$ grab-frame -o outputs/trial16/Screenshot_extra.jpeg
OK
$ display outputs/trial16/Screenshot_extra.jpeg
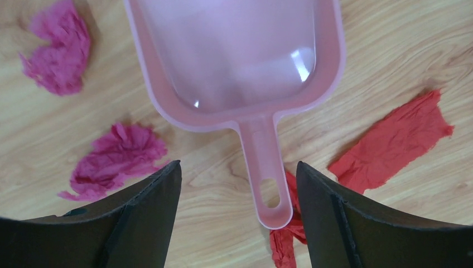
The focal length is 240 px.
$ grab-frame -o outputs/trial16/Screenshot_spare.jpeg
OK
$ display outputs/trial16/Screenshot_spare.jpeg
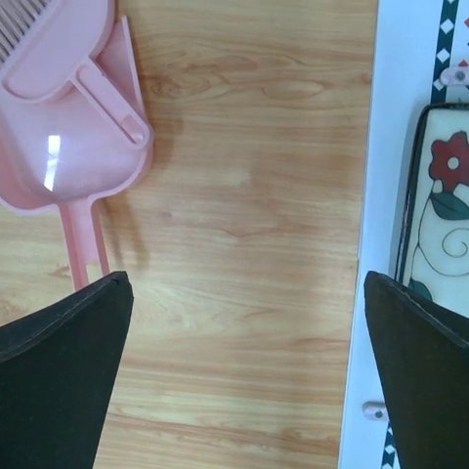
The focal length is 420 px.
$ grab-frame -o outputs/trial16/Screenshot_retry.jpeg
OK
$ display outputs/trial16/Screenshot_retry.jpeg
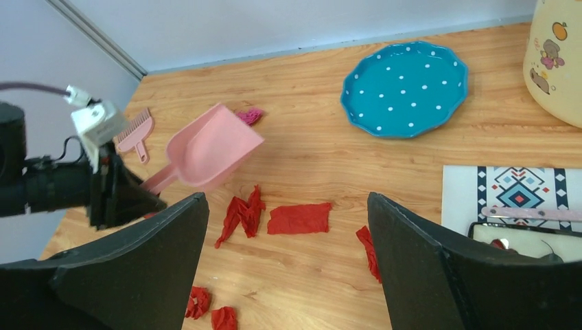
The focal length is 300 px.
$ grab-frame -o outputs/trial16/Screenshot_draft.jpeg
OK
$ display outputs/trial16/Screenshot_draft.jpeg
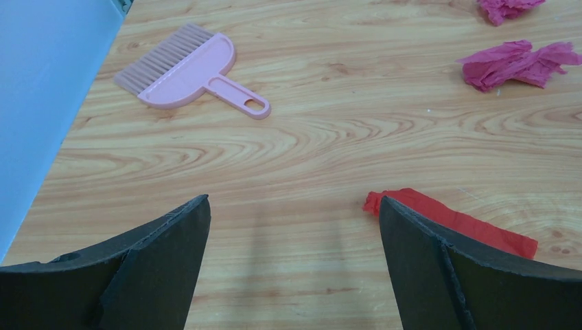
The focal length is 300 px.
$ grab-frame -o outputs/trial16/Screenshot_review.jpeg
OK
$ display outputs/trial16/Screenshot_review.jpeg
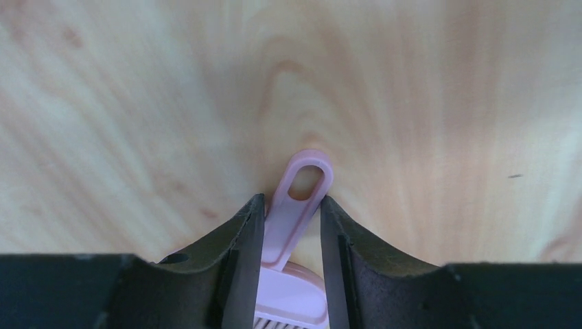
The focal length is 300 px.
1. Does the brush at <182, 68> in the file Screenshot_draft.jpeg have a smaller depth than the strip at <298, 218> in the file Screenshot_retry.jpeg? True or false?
True.
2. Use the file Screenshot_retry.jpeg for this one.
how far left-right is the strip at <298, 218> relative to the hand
Right 2.1 centimeters.
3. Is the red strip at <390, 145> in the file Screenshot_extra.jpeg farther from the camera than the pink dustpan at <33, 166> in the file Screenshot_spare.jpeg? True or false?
False.
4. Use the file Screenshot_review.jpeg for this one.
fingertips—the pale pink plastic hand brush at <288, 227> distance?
1.5 centimeters.
